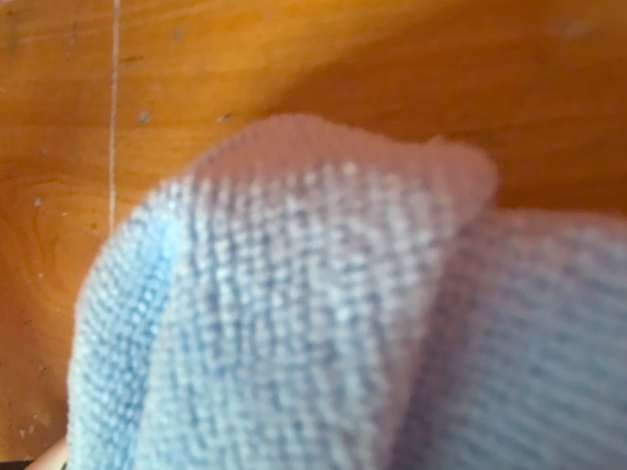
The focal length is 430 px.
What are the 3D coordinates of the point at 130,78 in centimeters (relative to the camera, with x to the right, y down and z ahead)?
(-5.7, -4.6, 12.9)

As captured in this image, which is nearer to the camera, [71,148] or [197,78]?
[197,78]

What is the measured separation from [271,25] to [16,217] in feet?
0.419

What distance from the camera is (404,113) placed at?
0.094m

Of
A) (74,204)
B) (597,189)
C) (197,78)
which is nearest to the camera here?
(597,189)

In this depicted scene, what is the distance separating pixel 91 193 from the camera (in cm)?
13.5

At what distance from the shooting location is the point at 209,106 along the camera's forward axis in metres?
0.115

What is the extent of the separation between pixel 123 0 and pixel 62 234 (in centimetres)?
7.5

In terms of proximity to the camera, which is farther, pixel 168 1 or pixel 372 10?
pixel 168 1

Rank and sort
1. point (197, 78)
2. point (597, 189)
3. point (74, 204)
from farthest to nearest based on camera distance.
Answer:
1. point (74, 204)
2. point (197, 78)
3. point (597, 189)

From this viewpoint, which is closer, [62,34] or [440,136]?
[440,136]

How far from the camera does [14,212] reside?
0.157 metres

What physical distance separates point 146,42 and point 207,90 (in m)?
0.030

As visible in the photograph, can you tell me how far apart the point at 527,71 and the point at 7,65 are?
0.183 metres

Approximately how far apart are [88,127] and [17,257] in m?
0.065

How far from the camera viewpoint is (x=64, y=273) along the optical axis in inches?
5.54

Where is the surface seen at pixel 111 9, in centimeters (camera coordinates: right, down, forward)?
(-6.5, -6.8, 13.4)

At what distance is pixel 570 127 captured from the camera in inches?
3.29

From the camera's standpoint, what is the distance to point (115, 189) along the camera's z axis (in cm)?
13.0

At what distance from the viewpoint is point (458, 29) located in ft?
0.299

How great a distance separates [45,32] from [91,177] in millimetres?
61

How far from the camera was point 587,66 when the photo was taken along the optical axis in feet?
0.273

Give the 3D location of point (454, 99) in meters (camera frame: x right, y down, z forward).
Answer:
(0.024, -0.022, 0.091)
